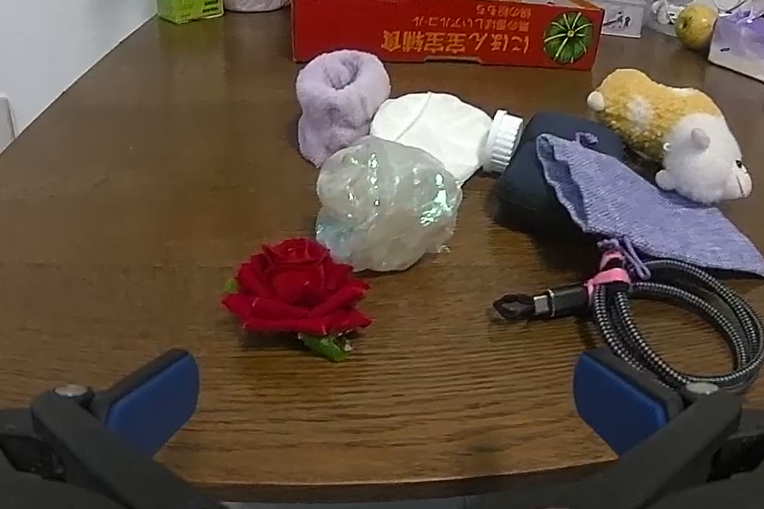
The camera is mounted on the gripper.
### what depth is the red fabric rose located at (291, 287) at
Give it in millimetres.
228

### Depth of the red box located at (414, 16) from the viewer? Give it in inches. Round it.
22

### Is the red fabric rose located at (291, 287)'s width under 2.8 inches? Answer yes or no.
Yes

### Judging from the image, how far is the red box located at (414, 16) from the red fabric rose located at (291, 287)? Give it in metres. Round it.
0.40

